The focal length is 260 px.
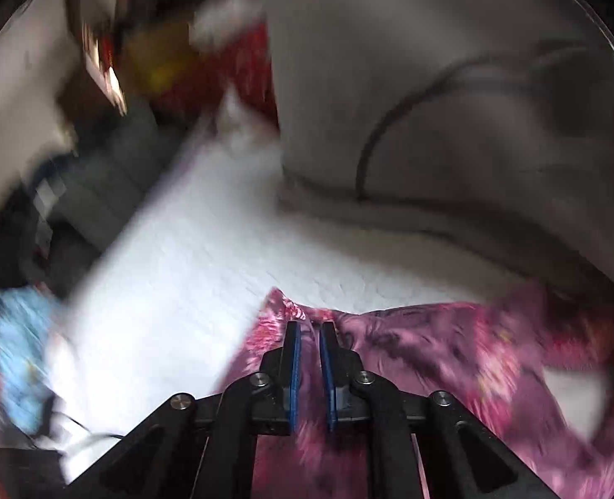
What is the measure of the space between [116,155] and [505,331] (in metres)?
0.570

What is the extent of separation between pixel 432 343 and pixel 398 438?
7.8cm

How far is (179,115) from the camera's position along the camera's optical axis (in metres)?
0.525

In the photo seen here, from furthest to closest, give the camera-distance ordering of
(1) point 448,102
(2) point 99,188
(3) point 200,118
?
1. (3) point 200,118
2. (2) point 99,188
3. (1) point 448,102

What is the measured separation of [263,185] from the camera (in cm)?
29.6

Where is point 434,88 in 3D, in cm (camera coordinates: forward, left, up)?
(9.2, -6.0, 7.6)

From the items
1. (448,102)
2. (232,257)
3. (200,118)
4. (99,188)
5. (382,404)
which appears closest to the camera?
(382,404)

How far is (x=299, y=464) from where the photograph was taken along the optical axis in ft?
0.290

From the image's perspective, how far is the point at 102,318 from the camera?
287 mm

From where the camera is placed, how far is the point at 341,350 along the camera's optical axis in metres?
0.097

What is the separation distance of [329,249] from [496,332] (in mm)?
133

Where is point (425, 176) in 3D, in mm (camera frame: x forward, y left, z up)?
(127, -65, 40)

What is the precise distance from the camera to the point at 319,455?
8.9 centimetres

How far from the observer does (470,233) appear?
0.131 m

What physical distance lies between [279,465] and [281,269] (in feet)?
0.472

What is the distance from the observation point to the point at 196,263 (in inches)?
10.04

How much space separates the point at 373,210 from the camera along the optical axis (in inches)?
6.98

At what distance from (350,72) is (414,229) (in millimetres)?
109

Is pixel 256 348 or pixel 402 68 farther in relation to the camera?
pixel 256 348

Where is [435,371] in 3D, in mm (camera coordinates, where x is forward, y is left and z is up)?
(104, -63, -58)

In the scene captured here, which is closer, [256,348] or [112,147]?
[256,348]

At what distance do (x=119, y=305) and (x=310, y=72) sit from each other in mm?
356

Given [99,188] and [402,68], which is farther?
[99,188]
